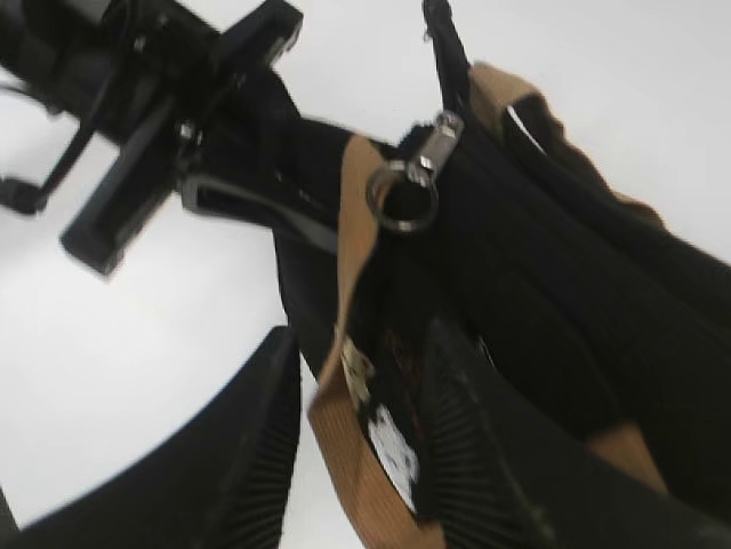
Comparing how far pixel (x=467, y=32) and pixel (x=313, y=518) are from the camera, the nearer is pixel (x=313, y=518).
The estimated depth of pixel (x=200, y=488) from the camera is 2.5 inches.
In the depth comparison of pixel (x=557, y=64) and pixel (x=143, y=499), the closer one is pixel (x=143, y=499).
The depth at pixel (x=206, y=424) is 3.2 inches.
From the viewpoint of this photo, pixel (x=230, y=204) is 9.1 inches away.
